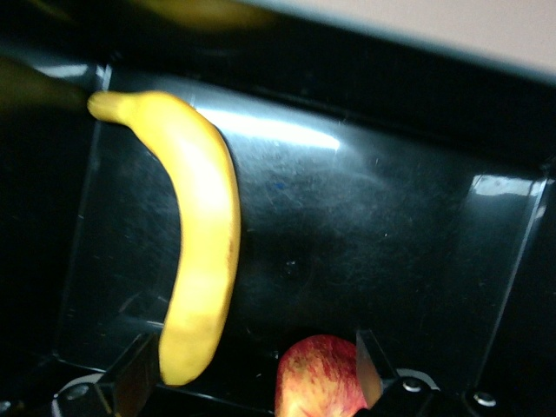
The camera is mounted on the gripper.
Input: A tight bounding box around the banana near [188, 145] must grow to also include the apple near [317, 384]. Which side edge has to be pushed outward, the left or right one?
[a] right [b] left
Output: a
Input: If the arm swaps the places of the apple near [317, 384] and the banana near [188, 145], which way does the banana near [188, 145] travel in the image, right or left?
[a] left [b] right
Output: b
